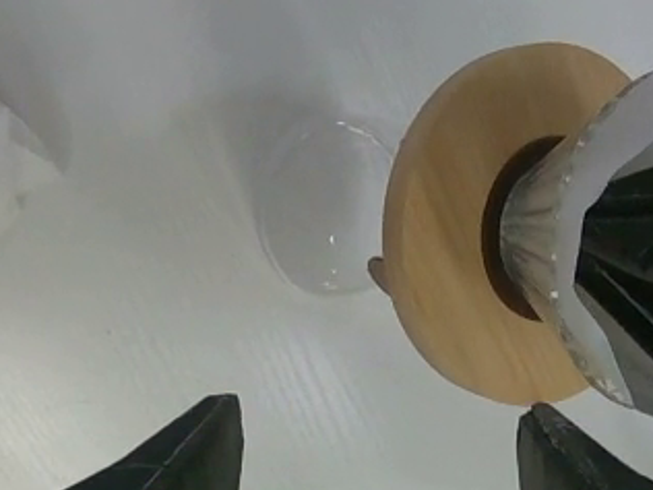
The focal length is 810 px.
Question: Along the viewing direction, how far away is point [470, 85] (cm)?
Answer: approximately 24.5 cm

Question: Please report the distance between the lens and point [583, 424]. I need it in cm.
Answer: approximately 48.3 cm

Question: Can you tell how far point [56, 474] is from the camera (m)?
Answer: approximately 0.339 m

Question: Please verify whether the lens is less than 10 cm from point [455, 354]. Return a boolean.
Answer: false

